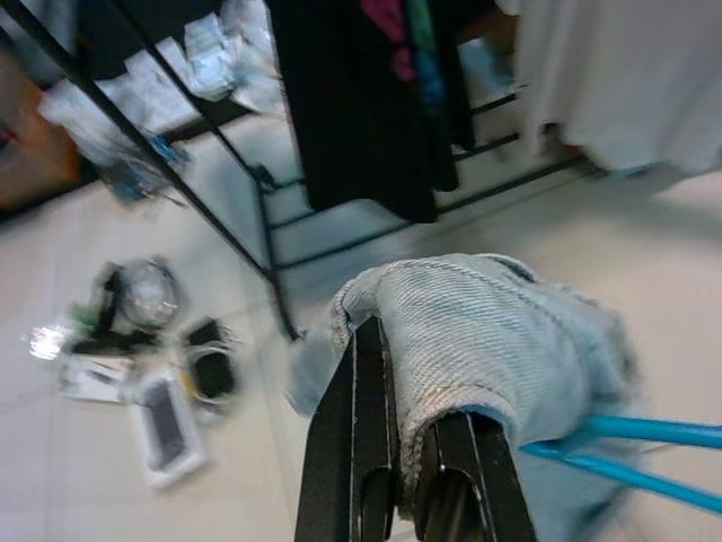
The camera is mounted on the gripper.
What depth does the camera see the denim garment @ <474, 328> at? 8.6 centimetres from the camera.
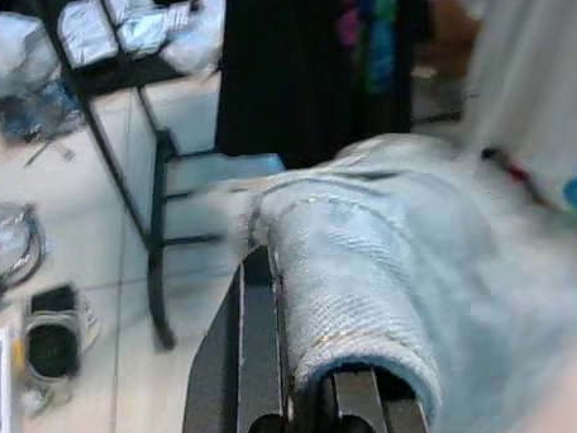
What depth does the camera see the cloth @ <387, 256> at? 9.6 centimetres from the camera.
